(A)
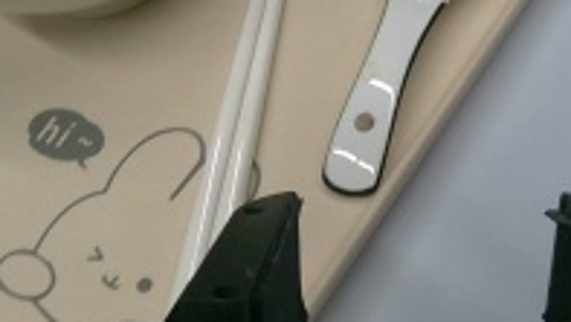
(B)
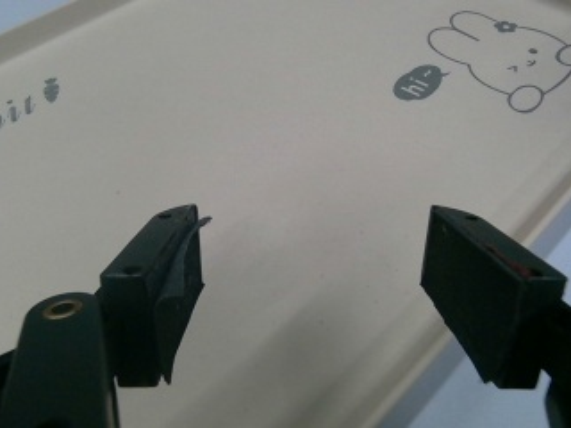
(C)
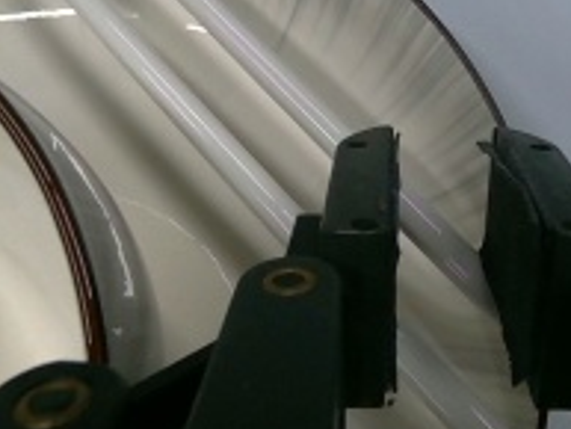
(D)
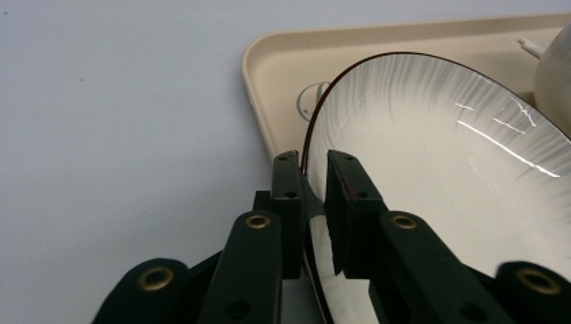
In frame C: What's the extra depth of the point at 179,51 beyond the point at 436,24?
Estimated 32 mm.
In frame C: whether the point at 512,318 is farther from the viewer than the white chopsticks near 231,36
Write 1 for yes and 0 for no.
0
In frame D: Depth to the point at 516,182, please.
Estimated at 224 mm.
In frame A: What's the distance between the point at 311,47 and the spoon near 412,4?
Around 37 mm, point to point.
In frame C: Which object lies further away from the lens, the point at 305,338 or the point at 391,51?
I'd go with the point at 391,51.
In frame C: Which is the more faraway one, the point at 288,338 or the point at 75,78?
The point at 75,78.
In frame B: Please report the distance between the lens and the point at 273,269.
183 mm.
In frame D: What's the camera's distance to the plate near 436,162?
It's roughly 230 mm from the lens.
